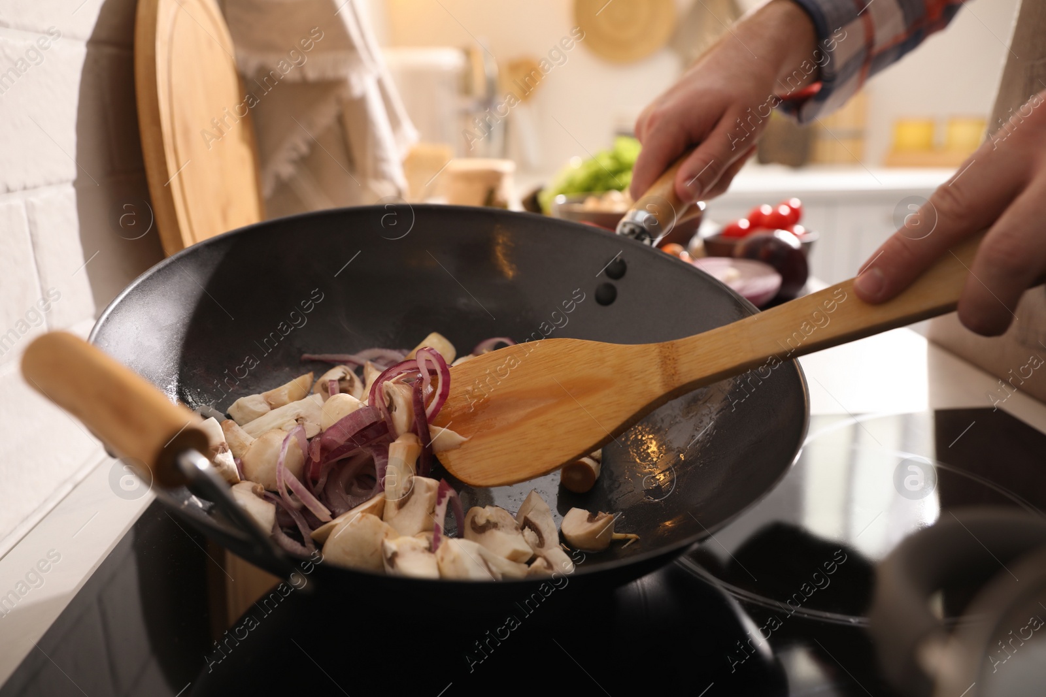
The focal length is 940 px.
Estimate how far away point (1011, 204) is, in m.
0.307
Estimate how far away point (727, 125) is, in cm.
47.5
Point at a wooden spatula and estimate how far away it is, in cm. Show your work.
Pixel: (636, 381)
Opposite edges: (439, 456), (967, 273)
Apparent size = sqrt((967 - 439)^2 + (456 - 273)^2) = 559 px
True size ≈ 21.0 cm
Distance = focal length * true size / apparent size = 940 * 21.0 / 559 = 35.3 cm
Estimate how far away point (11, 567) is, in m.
0.354
